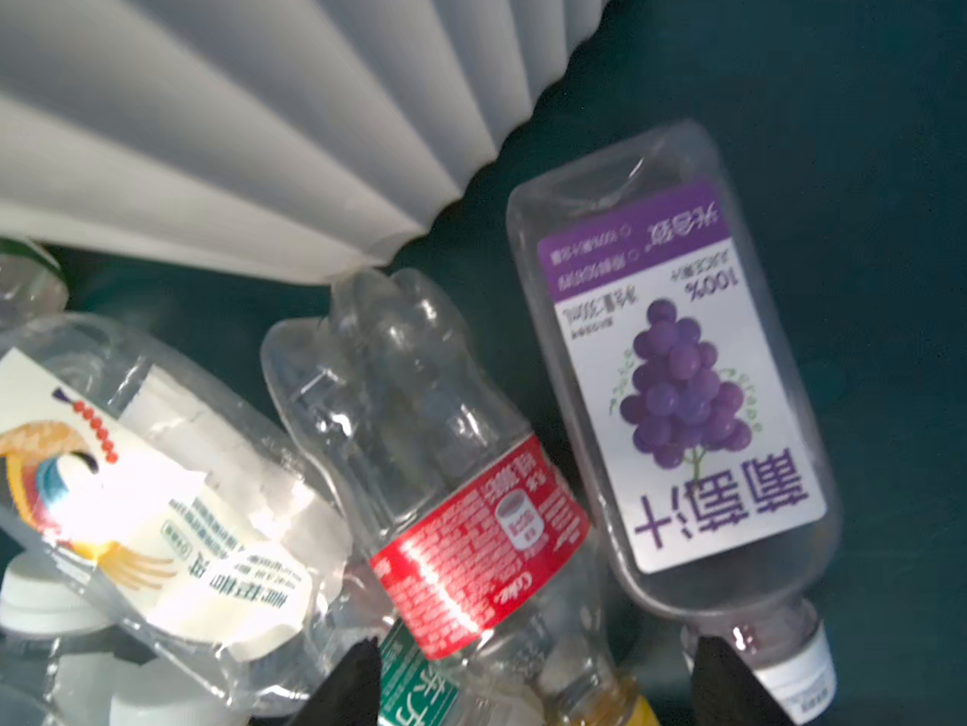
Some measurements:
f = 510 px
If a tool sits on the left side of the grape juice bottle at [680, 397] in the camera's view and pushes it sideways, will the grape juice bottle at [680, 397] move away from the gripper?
yes
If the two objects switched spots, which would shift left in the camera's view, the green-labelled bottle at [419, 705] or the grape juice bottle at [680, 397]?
the grape juice bottle
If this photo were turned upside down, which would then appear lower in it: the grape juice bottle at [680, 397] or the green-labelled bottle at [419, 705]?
the grape juice bottle
